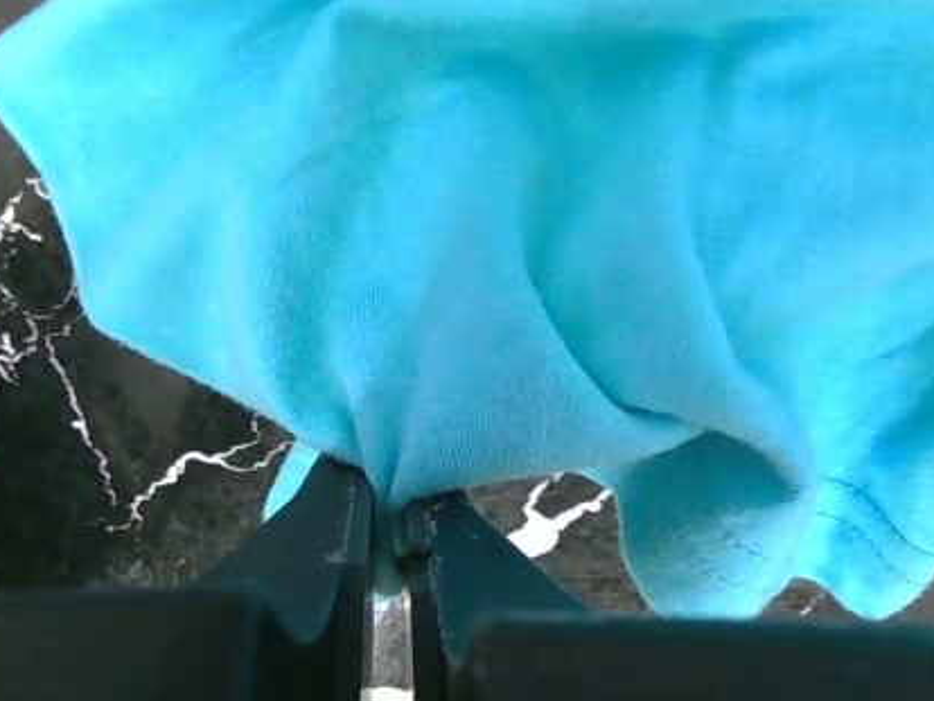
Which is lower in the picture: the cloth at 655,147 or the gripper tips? the gripper tips
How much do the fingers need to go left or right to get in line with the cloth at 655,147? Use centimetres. 3.5 centimetres to the right
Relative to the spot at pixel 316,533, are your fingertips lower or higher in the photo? higher
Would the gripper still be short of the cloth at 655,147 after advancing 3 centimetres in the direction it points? no
